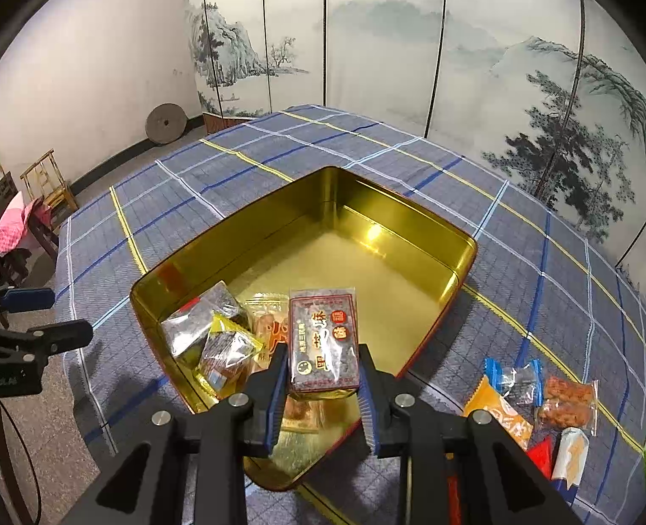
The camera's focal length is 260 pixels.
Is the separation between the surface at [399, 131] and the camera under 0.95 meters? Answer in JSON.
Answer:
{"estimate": true}
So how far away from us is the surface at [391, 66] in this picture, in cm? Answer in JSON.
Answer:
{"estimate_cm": 78.7}
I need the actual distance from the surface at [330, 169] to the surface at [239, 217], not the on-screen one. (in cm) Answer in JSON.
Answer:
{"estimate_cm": 11.1}
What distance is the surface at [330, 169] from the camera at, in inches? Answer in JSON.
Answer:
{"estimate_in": 10.4}
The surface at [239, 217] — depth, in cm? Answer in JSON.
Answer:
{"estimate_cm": 21.4}
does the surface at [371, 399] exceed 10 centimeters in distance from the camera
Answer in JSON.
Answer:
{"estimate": false}
